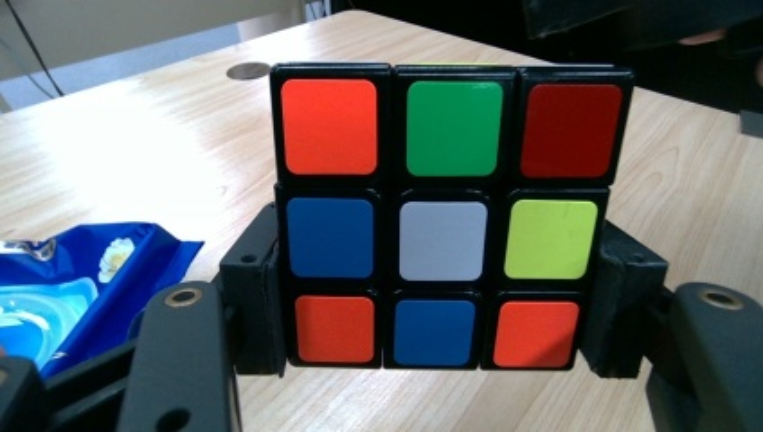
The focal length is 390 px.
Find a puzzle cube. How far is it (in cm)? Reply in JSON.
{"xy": [445, 216], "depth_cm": 7.3}
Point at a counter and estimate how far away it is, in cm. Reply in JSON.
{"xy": [135, 153], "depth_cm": 31.1}
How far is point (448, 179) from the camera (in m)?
0.071
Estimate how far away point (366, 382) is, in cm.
17.7
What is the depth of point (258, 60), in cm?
45.7
